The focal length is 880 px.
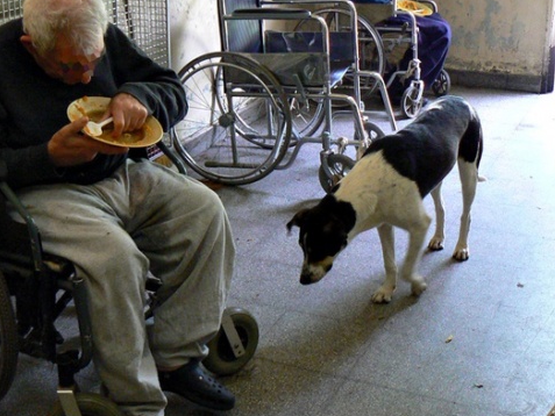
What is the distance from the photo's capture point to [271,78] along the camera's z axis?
11.1 feet

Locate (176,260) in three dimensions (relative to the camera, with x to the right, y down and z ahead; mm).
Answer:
(-249, 130, 2173)

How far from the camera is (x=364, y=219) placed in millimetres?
2552

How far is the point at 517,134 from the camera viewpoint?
433 centimetres

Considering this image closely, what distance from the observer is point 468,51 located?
523 centimetres

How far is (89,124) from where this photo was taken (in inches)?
78.5

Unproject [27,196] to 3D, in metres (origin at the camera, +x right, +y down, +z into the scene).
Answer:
(-0.59, -0.03, 2.06)

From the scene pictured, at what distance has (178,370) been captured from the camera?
7.12ft

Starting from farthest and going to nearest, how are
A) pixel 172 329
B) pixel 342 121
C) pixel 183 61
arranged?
pixel 342 121, pixel 183 61, pixel 172 329

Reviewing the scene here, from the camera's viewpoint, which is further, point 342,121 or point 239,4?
point 342,121

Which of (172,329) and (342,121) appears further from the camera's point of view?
(342,121)

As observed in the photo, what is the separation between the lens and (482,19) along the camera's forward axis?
5134 mm

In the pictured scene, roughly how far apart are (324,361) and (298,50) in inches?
68.3

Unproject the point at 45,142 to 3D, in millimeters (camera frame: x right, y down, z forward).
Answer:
(-543, -154, 2061)

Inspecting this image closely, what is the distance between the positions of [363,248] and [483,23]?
2488 millimetres

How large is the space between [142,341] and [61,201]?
0.38 meters

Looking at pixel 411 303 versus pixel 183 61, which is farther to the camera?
pixel 183 61

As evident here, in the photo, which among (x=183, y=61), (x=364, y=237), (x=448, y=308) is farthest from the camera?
(x=183, y=61)

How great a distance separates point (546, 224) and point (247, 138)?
1.37 metres

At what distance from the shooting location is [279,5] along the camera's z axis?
435 cm

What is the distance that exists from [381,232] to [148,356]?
99 cm

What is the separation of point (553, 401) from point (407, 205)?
67cm

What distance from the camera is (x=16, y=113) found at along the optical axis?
2050mm
